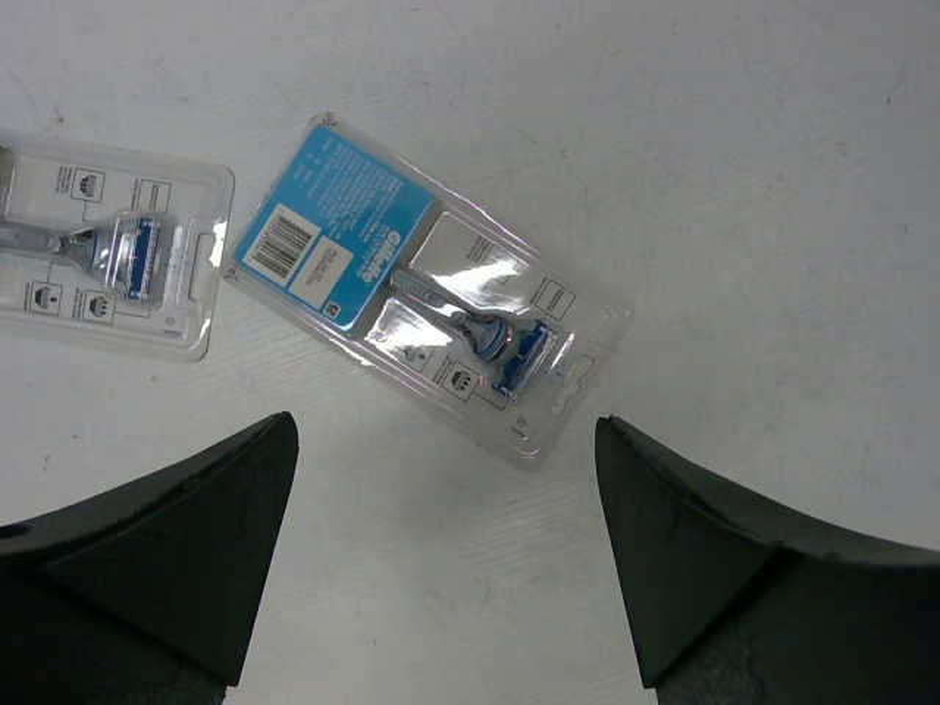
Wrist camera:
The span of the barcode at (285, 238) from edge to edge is 2.3 centimeters.
